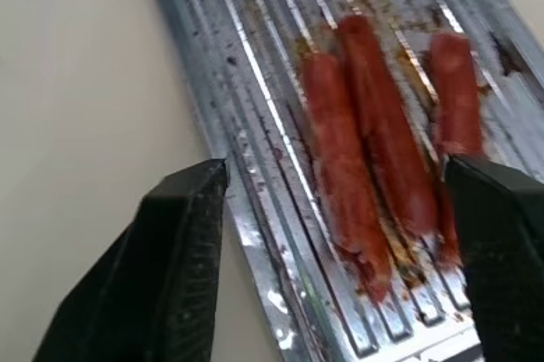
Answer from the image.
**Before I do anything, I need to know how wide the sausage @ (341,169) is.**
17mm

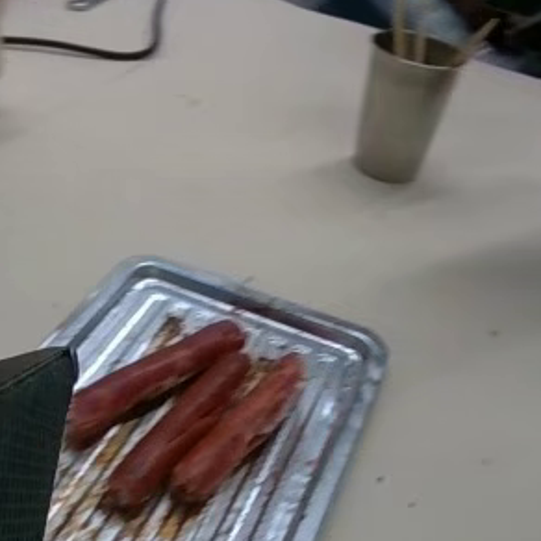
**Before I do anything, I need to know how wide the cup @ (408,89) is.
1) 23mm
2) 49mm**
2)

